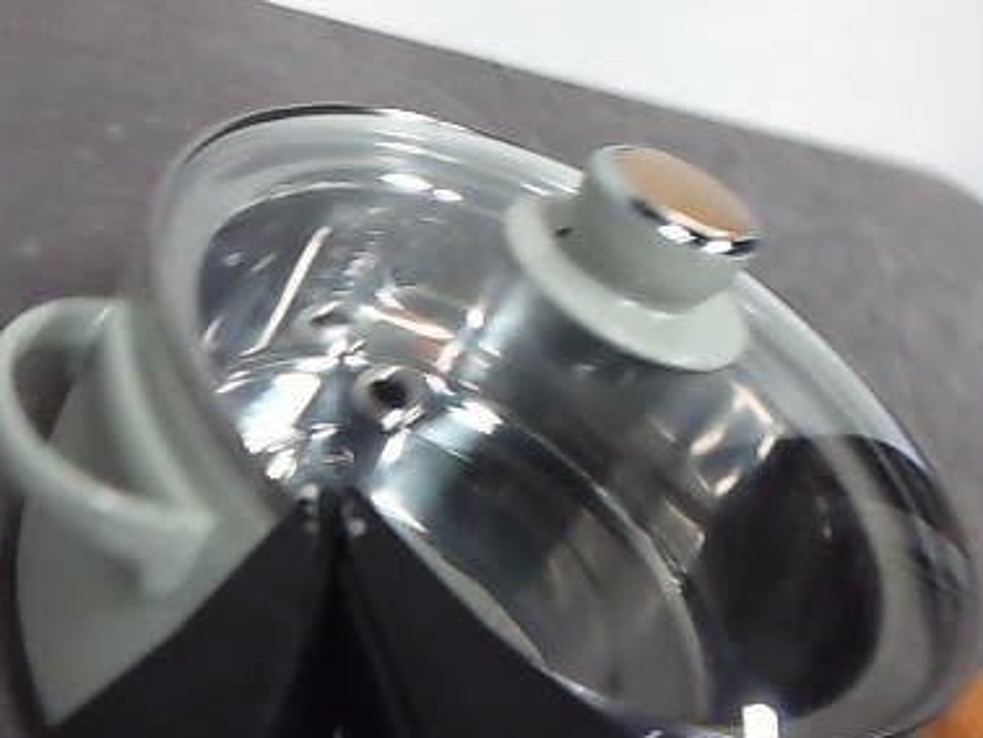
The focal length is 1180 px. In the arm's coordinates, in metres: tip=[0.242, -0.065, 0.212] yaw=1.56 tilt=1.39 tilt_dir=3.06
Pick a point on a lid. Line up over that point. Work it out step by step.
Lid: pixel (576, 448)
Where the gripper would land: below the picture
Gap right in the picture ≈ 0.147 m
Gap up in the picture ≈ 0.233 m
Picture right, in the arm's axes = (cos(yaw), sin(yaw)) = (cos(1.56), sin(1.56)) = (0.011, 1.000)
Picture up, in the arm's axes = (-sin(yaw), cos(yaw)) = (-1.000, 0.011)
Move = gap right × picture right + gap up × picture up = 0.147 × (0.011, 1.000) + 0.233 × (-1.000, 0.011) = (-0.231, 0.150) m
Target = tip + move = (0.242, -0.065) + (-0.231, 0.150) = (0.011, 0.085) m
Distance to move = √((-0.231)² + 0.150²) = 0.275 m
Lined up to begin with (within 0.02 m)? 0.275 ≥ 0.02, so no
